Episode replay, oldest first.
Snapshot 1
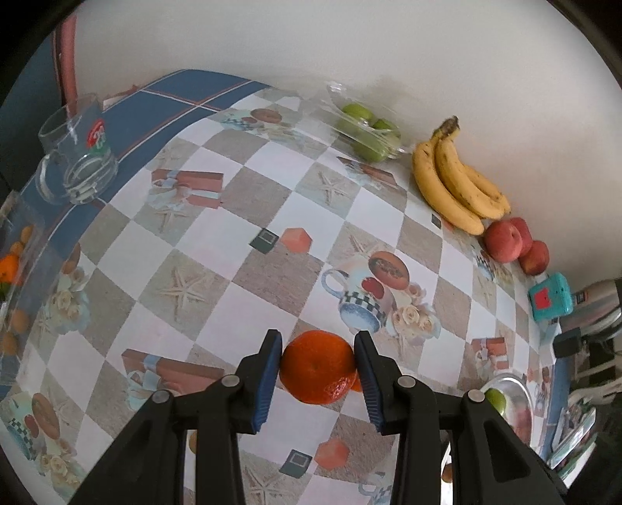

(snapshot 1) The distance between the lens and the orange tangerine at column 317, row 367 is one hundred six millimetres.
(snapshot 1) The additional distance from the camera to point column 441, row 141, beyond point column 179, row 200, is seventy-one millimetres.
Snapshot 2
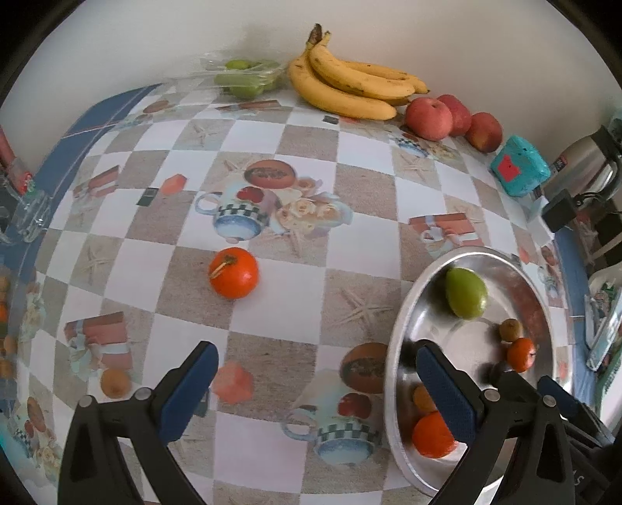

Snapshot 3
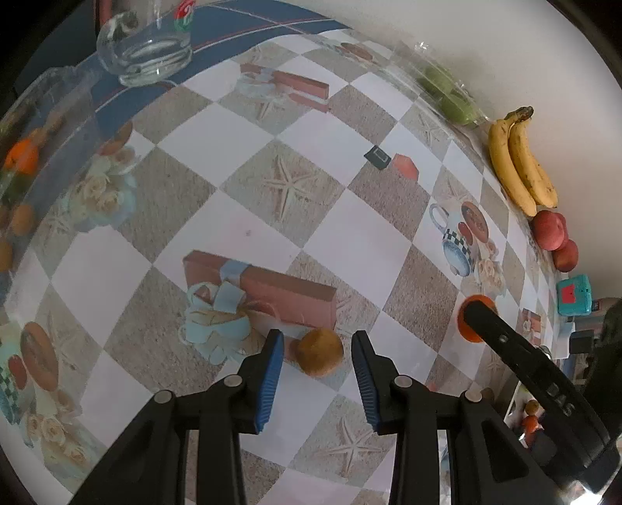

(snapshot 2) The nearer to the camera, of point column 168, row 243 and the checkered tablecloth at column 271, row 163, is point column 168, row 243.
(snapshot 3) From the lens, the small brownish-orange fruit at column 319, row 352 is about one hundred twenty-one millimetres away.
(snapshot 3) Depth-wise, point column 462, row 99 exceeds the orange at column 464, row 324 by seventy-four millimetres.
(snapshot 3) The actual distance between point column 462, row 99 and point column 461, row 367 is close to three hundred forty millimetres.
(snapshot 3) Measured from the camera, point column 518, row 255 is two hundred forty-four millimetres away.
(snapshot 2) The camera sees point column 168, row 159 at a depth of two hundred nineteen millimetres.
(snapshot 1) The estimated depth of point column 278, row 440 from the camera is one hundred fifty-six millimetres.
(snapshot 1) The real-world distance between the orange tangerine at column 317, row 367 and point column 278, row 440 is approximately one hundred seven millimetres.
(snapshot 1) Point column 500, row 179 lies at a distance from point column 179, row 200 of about five hundred thirty-five millimetres.
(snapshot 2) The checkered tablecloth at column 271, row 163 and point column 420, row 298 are one hundred ninety-four millimetres apart.
